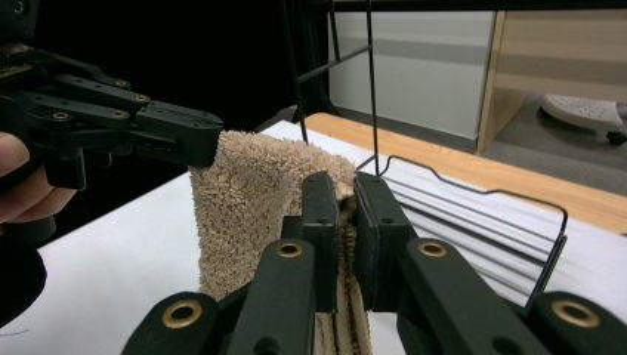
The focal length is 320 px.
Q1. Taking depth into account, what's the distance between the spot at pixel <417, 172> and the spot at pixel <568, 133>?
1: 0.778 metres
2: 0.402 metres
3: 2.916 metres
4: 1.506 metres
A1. 4

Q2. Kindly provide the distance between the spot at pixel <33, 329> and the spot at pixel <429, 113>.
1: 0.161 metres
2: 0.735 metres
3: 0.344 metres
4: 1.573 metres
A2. 4

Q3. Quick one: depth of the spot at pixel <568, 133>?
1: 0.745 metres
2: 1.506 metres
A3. 2

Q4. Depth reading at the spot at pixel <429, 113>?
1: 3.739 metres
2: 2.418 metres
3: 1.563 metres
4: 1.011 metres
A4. 3

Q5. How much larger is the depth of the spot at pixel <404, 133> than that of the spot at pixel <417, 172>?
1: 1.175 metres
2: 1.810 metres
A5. 1

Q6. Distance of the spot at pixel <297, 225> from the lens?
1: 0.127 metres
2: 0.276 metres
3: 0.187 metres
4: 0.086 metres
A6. 4

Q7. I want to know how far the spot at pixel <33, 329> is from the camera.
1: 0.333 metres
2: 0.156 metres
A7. 1

